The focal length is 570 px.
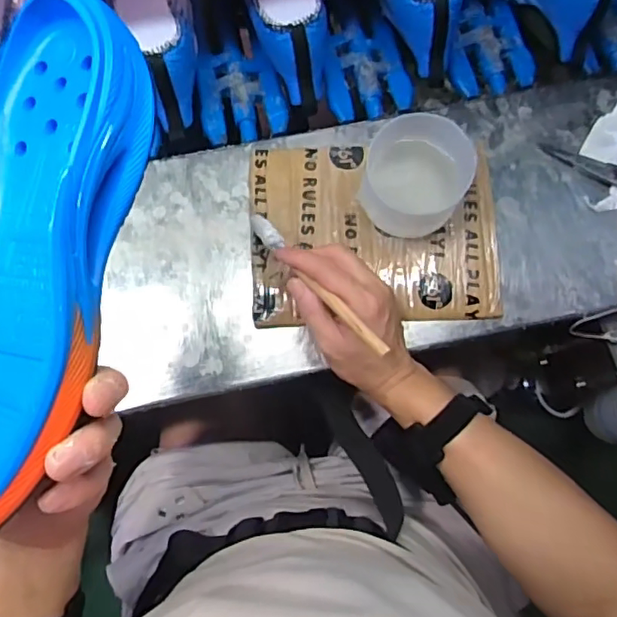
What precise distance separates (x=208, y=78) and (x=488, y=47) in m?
0.316

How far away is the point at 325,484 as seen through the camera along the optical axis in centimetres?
60.3

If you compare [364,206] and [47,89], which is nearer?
[47,89]

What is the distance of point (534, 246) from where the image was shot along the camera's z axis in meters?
0.558

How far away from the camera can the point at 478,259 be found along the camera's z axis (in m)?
0.542

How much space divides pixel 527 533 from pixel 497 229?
0.913 ft

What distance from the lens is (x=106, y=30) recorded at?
26.1 centimetres

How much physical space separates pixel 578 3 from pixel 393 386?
1.465 feet

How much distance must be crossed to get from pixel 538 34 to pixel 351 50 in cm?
21.6

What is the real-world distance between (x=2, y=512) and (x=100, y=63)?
204mm

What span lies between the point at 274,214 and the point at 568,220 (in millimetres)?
293

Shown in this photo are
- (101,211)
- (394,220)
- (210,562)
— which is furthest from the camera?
(394,220)

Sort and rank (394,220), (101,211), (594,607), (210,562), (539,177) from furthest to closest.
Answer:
(539,177)
(394,220)
(210,562)
(594,607)
(101,211)

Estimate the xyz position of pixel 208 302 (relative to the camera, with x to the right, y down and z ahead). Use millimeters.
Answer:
(-95, -6, 532)

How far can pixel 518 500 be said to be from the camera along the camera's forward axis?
41.7 centimetres

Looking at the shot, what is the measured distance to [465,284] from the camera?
21.14 inches

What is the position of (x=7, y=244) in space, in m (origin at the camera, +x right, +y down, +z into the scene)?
(-0.149, -0.032, 0.275)

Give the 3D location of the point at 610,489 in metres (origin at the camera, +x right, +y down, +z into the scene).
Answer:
(0.767, 0.459, 1.492)

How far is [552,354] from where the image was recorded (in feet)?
2.367

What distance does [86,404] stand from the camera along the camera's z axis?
253 mm

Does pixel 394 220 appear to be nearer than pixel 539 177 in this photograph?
Yes

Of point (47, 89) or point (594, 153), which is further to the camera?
point (594, 153)

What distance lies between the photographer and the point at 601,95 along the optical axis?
0.600m
